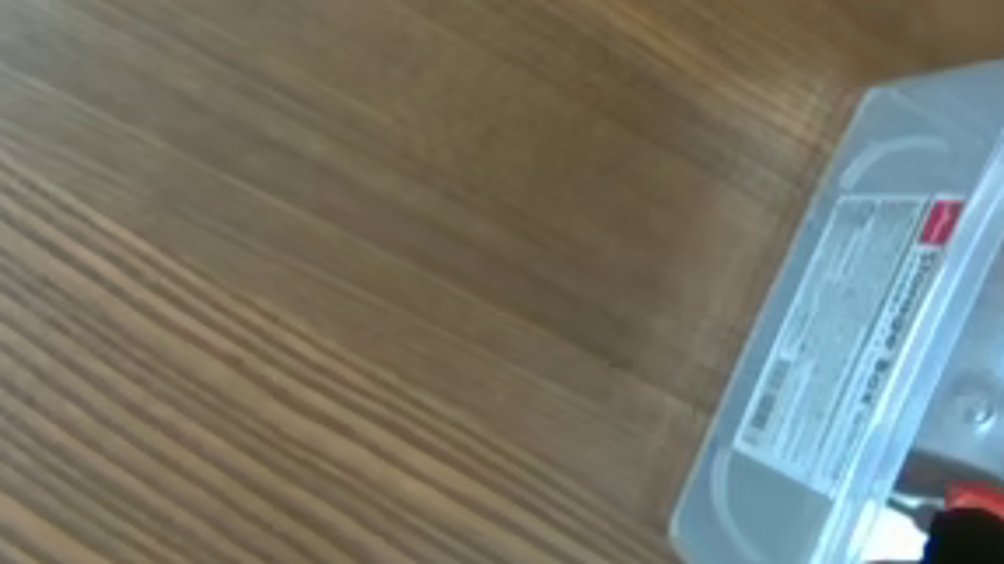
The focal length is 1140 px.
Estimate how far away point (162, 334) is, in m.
0.322
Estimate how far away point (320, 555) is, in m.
0.331
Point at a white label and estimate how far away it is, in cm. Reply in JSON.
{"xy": [886, 232], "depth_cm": 29.8}
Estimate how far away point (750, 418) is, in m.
0.327
